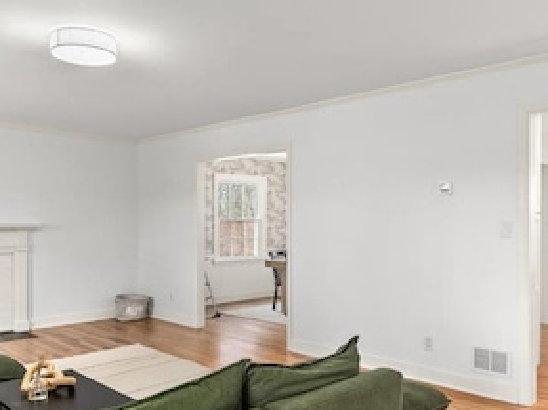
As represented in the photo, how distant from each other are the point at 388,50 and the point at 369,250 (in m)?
1.93

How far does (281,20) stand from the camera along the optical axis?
3.34 meters

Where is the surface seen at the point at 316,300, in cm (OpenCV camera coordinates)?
(43, 98, 550)

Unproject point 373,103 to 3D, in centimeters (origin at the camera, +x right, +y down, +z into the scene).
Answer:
(92, -92, 507)

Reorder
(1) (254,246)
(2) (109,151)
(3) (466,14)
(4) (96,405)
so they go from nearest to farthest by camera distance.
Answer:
(4) (96,405) < (3) (466,14) < (2) (109,151) < (1) (254,246)

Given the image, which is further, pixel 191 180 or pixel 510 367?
pixel 191 180

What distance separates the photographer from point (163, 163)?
24.9 feet

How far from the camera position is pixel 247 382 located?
6.44 feet

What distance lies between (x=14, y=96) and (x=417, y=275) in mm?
4136

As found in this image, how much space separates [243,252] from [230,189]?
1.16 metres

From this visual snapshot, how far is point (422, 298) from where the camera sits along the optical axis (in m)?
4.64

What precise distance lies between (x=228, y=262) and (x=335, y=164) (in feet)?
14.6

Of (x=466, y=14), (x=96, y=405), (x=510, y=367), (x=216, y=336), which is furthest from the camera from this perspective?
(x=216, y=336)

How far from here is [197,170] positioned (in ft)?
23.1

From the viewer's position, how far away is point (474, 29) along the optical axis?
3.46 meters

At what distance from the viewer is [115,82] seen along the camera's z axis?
191 inches

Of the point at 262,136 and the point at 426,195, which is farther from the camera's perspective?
the point at 262,136

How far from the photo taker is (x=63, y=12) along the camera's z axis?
3234 millimetres

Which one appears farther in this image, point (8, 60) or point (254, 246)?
point (254, 246)

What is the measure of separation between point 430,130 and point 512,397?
88.0 inches

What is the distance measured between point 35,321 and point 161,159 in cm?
268

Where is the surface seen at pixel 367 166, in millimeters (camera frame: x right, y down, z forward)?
(875, -347, 5086)

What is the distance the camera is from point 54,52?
3.43m
